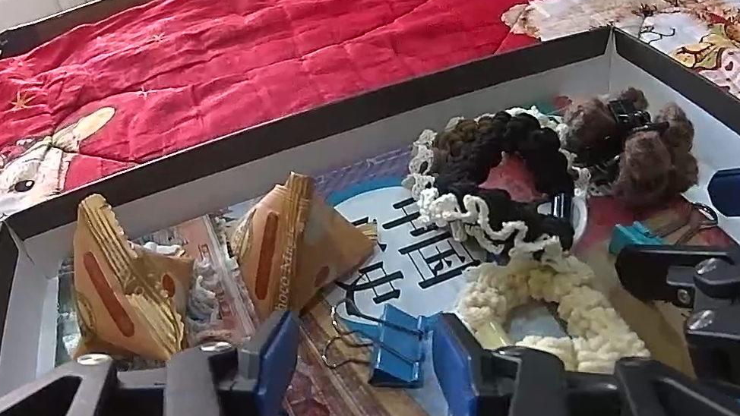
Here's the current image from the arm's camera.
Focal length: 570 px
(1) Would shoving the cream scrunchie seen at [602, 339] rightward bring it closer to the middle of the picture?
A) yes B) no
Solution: B)
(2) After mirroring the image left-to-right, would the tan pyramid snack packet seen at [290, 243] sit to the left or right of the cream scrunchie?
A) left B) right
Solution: B)
